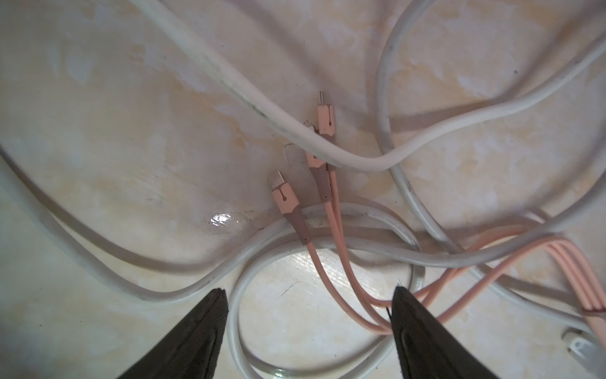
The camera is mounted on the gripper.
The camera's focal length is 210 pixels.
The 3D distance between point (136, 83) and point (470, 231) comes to 201 millimeters.
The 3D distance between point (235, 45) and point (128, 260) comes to 130 millimeters.
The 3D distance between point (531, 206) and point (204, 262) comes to 196 millimeters.
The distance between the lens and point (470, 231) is 126 millimeters.
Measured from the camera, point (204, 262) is 127 millimeters away.
